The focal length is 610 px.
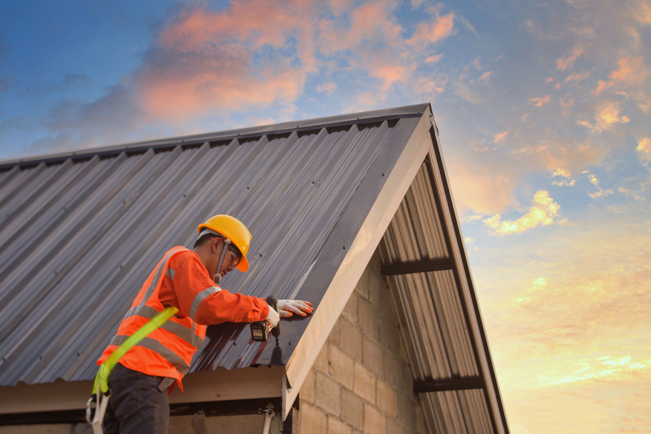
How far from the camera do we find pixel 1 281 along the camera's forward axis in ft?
18.8

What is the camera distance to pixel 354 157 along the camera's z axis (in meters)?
5.86

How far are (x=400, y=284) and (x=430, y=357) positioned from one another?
123 cm

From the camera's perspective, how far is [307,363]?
3.74 m

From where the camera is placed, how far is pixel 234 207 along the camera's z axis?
5668 mm

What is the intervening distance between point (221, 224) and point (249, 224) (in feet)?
3.62

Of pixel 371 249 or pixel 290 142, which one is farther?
pixel 290 142

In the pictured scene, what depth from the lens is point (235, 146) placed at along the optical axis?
24.0 ft

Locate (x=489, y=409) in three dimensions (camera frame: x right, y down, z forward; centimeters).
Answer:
(227, 268, 848)

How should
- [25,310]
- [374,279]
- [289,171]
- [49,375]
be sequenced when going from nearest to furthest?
1. [49,375]
2. [25,310]
3. [289,171]
4. [374,279]

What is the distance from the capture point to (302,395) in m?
5.21

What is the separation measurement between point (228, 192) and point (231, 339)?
2.45m

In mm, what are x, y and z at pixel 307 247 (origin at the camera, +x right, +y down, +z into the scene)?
(-136, 230, 4590)

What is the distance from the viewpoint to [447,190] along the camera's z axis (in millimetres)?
6461

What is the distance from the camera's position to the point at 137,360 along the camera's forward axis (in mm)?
3420

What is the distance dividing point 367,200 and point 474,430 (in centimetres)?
558

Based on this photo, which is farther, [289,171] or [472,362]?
[472,362]

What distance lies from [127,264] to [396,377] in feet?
13.2

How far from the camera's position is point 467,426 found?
356 inches

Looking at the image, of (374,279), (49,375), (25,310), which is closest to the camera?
(49,375)

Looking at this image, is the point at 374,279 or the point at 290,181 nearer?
the point at 290,181

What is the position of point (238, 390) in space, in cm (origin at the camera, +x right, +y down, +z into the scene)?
(-53, 105, 369)

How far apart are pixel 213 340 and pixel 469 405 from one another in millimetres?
5806
